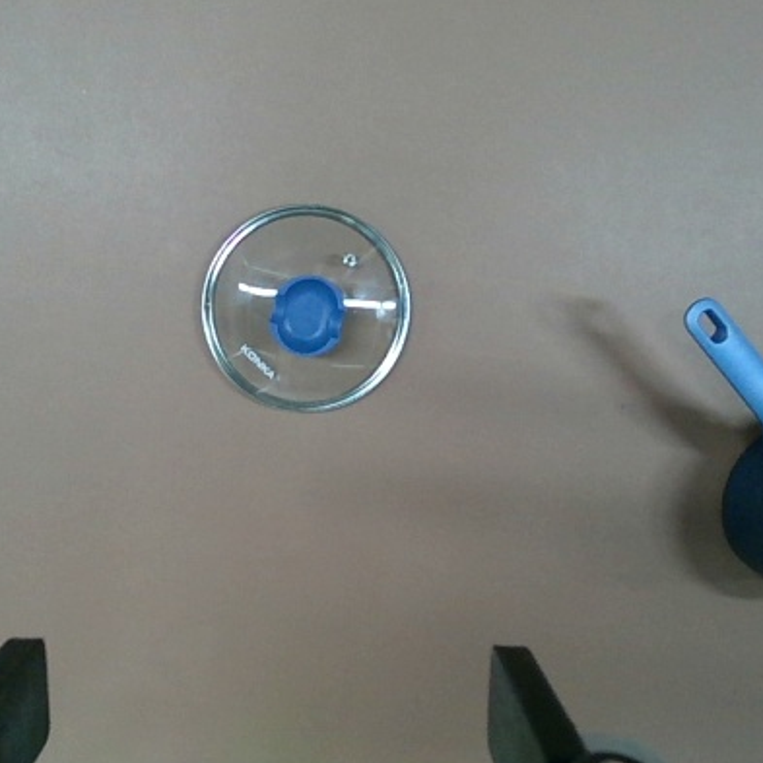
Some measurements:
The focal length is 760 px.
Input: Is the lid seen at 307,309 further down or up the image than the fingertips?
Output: up
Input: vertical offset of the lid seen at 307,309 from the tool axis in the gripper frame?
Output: 9.8 centimeters up
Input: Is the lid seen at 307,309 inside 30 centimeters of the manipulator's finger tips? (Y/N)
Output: N
